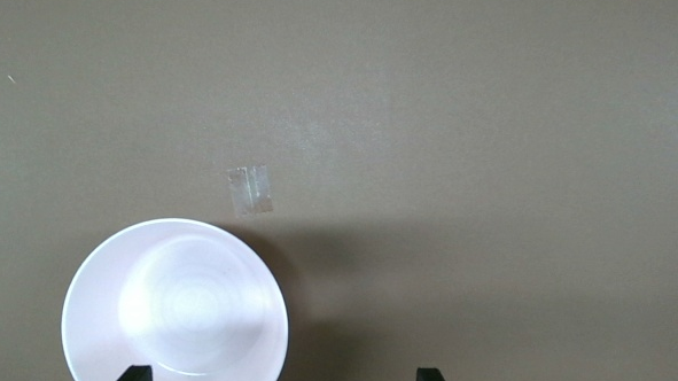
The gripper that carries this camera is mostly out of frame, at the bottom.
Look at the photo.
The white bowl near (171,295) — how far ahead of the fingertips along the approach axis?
Approximately 111 mm.

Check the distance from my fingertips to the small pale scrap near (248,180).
Approximately 139 mm.

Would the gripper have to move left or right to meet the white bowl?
Left.

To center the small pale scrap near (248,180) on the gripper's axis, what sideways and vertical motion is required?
Left 31 mm, then up 69 mm.

